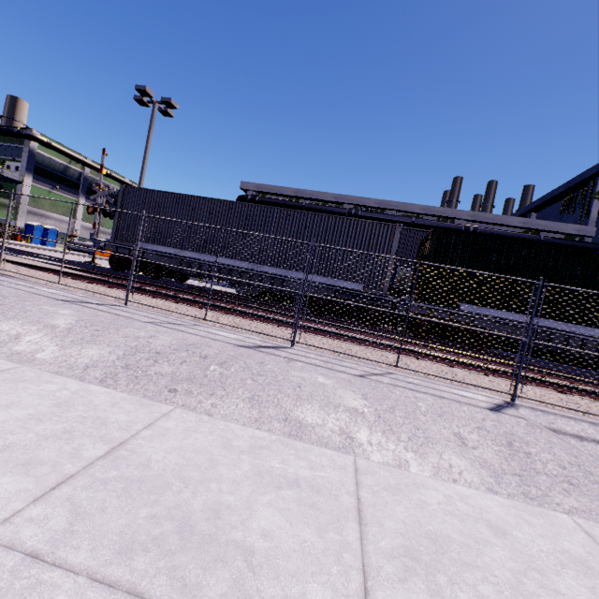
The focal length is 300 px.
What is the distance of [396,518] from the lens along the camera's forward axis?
5.11ft

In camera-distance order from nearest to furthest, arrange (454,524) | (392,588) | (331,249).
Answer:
(392,588) < (454,524) < (331,249)

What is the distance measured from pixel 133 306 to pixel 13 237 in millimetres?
46103

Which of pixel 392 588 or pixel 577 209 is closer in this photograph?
pixel 392 588

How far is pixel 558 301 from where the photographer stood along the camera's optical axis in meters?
9.87

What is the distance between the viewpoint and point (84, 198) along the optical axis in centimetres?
4878

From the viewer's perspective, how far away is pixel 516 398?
5.47 metres

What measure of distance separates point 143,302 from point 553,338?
1248cm

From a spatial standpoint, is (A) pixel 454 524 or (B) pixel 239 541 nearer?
(B) pixel 239 541

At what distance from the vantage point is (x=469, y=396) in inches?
202

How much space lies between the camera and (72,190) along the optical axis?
154 feet

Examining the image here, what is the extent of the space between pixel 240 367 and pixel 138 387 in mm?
1257

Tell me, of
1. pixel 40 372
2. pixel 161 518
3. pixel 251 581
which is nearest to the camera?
pixel 251 581

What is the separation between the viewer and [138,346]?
14.3ft

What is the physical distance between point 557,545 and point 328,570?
1.35 m

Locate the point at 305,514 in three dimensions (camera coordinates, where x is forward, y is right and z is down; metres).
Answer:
(1.46, 0.03, 1.04)

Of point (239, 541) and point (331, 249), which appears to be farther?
point (331, 249)

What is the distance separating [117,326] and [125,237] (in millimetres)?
10249

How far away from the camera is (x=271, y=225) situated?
12.0m

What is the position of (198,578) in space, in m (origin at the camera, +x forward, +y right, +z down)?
(1.05, -0.35, 0.98)

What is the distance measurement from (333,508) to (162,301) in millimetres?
7457

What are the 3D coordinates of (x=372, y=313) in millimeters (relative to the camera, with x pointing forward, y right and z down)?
(11062, 2714, 501)

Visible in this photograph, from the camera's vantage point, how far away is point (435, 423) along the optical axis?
4.04 metres
